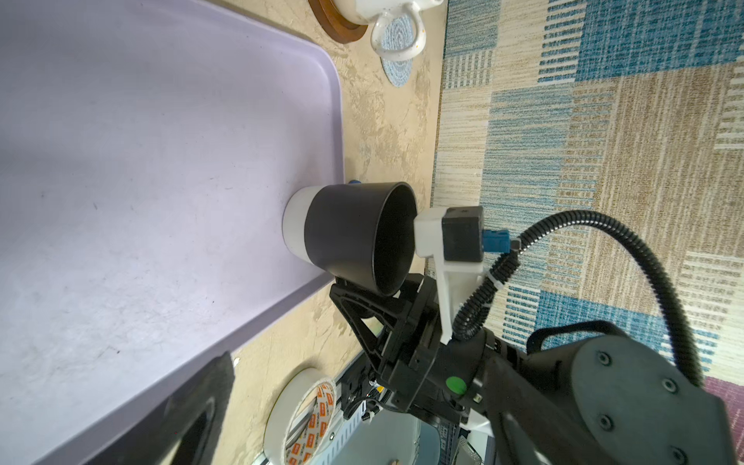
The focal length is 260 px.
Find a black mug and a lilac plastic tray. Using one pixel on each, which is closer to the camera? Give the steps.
Black mug: pixel (347, 225), depth ≈ 19.5 cm
Lilac plastic tray: pixel (171, 110), depth ≈ 15.6 cm
Compare the depths: 15.6 < 19.5
Closer to the camera: lilac plastic tray
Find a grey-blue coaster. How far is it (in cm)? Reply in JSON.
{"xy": [399, 33], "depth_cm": 37.6}
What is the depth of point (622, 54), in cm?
45.9
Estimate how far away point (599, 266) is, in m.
0.513
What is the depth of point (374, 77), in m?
0.346
